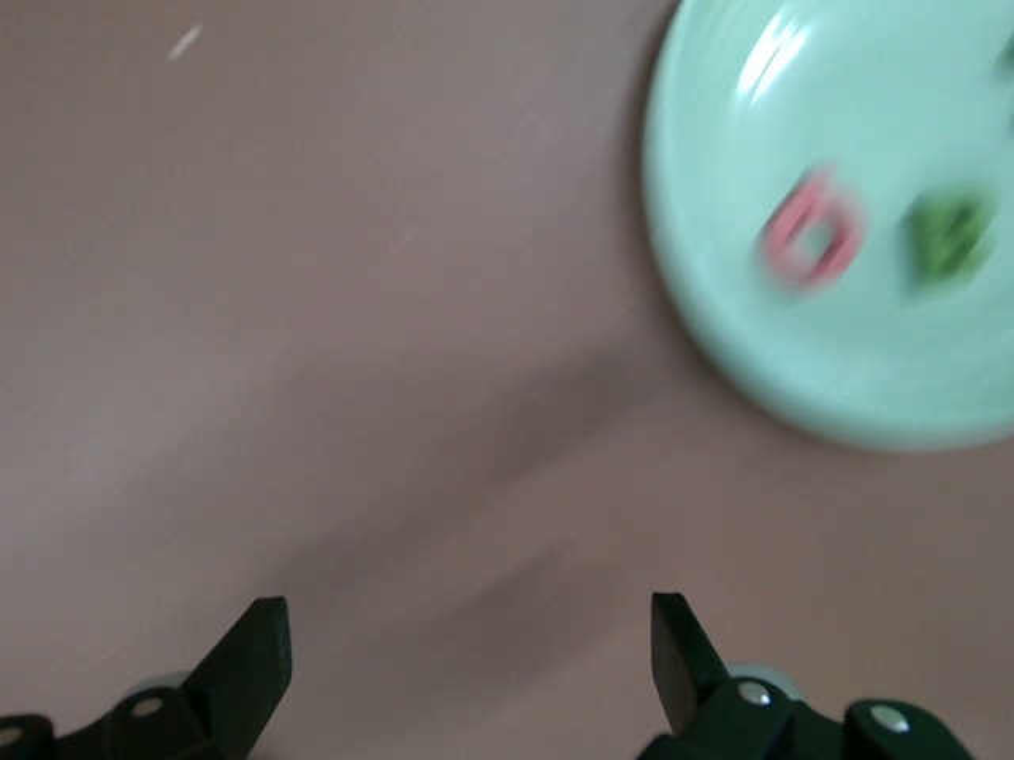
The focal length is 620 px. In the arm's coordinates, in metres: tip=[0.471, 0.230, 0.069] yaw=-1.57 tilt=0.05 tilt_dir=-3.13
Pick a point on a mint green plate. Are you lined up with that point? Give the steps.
Mint green plate: pixel (892, 91)
Spot straight below the gripper: (480, 504)
Gap right in the picture ~ 0.148 m
Gap up in the picture ~ 0.150 m
Picture right, in the arm's axes = (cos(yaw), sin(yaw)) = (cos(-1.57), sin(-1.57)) = (0.001, -1.000)
Picture up, in the arm's axes = (-sin(yaw), cos(yaw)) = (1.000, 0.001)
Move = gap right * picture right + gap up * picture up = 0.148 * (0.001, -1.000) + 0.150 * (1.000, 0.001) = (0.150, -0.148) m
New position = tip + move = (0.471, 0.230) + (0.150, -0.148) = (0.621, 0.082) m
Distance to move = sqrt(0.150**2 + (-0.148)**2) = 0.211 m
Lined up (within 0.02 m)? 0.211 >= 0.02, so no
